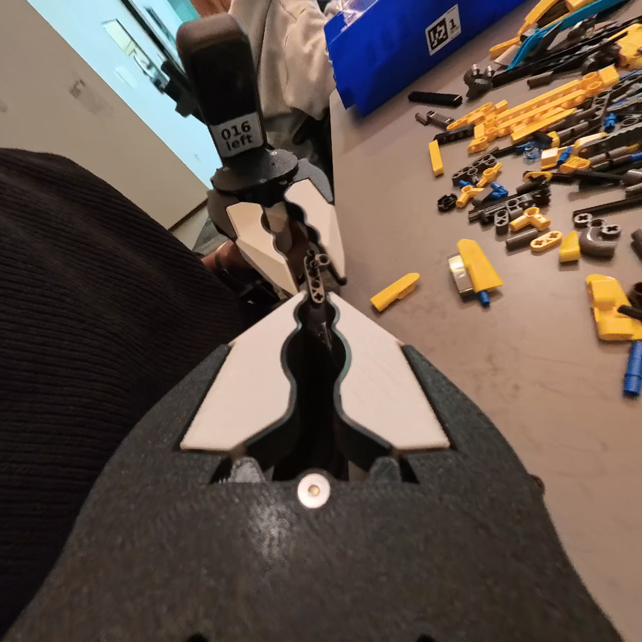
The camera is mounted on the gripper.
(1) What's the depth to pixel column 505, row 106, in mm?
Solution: 244
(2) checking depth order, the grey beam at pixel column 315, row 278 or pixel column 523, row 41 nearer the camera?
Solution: grey beam at pixel column 315, row 278
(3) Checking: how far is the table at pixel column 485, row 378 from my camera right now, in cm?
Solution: 14.4
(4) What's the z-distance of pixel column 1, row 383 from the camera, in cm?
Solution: 15.4
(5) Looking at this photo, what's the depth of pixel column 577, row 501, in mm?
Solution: 105
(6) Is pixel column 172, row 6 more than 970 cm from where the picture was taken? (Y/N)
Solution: N
